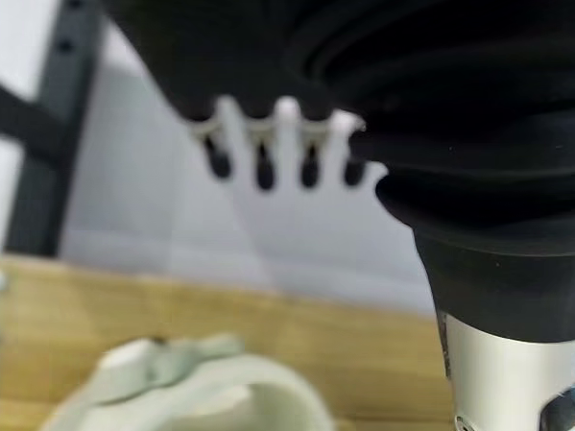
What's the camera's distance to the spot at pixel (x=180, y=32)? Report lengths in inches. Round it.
It's 3 inches away.
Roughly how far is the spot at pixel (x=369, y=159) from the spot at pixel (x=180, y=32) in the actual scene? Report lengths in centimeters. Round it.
About 5 centimeters, straight-line.
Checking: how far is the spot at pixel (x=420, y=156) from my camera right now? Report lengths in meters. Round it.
Somewhere near 0.06 meters.
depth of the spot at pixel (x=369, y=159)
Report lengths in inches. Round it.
3 inches.
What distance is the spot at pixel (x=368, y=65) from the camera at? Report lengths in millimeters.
62 millimeters, roughly.
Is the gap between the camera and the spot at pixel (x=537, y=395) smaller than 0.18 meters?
yes
